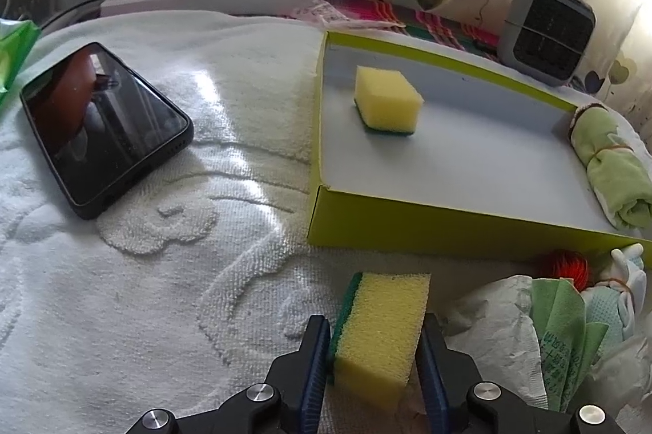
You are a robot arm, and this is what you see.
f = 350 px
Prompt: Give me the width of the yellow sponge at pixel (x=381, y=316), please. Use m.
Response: about 0.025 m

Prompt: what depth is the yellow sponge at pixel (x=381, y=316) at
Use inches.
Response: about 4.2 in

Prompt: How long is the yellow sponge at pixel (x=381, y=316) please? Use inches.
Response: about 1.7 in

